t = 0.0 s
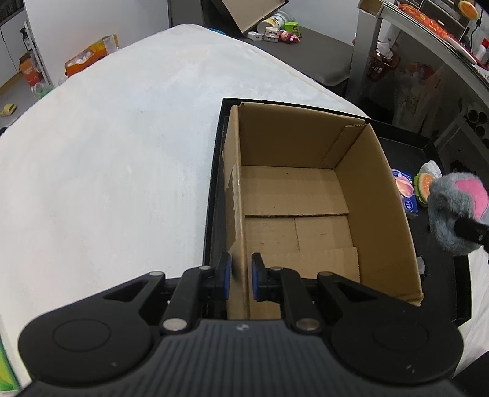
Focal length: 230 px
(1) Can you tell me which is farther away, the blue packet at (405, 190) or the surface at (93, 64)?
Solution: The surface at (93, 64).
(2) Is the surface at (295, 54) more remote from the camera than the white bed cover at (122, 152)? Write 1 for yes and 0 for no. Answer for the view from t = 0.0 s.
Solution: 1
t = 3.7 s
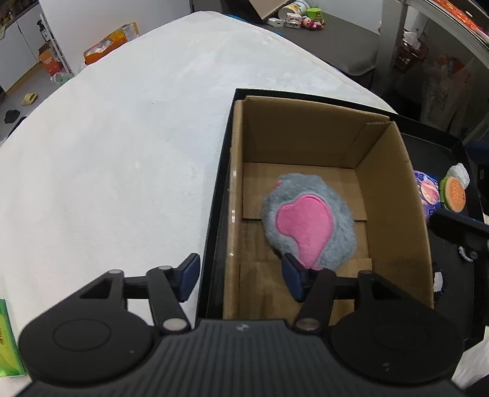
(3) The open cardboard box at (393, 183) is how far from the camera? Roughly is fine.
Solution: 18 centimetres.
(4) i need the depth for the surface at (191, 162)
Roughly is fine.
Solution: 27 centimetres.
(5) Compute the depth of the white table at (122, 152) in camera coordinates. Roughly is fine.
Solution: 28 centimetres.
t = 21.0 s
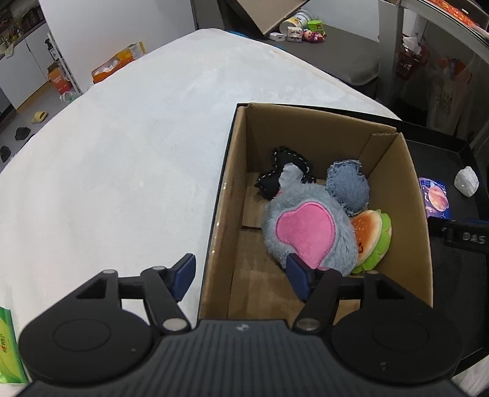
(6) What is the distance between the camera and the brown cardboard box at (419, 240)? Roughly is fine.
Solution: 13 centimetres.
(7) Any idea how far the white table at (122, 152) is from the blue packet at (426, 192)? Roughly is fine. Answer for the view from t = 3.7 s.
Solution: 42 centimetres.
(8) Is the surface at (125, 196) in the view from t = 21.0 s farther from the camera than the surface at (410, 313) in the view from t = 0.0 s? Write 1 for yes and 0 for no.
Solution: 1
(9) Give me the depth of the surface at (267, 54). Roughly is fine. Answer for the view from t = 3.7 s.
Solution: 37 centimetres.
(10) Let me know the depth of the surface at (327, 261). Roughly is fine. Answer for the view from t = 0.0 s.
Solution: 23 centimetres.
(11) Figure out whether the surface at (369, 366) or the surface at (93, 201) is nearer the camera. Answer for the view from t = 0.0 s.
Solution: The surface at (369, 366).
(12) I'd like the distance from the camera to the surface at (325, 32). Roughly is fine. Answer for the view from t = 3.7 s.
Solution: 50 centimetres.
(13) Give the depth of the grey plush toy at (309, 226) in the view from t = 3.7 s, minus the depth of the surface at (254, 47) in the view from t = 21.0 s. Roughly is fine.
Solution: -27 centimetres.
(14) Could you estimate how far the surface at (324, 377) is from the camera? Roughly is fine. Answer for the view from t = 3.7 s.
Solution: 4 centimetres.
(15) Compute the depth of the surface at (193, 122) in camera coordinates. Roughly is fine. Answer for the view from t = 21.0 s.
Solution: 32 centimetres.
